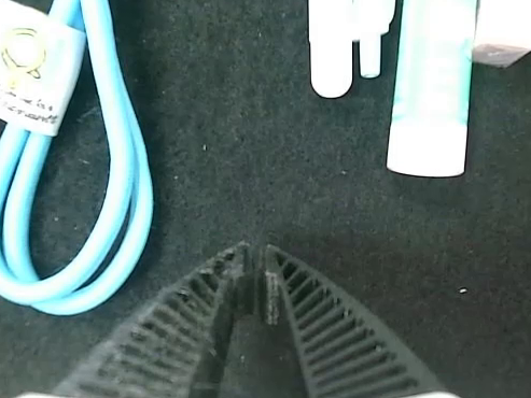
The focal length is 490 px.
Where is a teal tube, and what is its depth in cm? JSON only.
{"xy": [437, 67], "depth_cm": 13.5}
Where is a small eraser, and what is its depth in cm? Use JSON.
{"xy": [506, 2], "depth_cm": 13.8}
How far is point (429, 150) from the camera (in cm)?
13.5
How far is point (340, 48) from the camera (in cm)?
14.0
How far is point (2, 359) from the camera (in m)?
0.144
